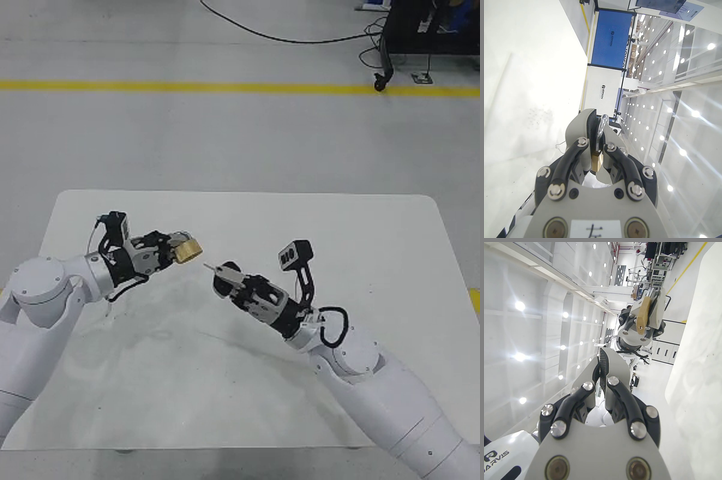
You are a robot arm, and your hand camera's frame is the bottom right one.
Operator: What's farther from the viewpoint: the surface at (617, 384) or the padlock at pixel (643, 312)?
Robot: The padlock at pixel (643, 312).
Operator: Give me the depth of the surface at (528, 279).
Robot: 2.58 m.
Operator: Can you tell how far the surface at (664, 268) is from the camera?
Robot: 4.03 m.
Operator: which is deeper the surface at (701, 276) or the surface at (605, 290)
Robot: The surface at (605, 290).
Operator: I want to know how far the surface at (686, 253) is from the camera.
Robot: 2.52 m.
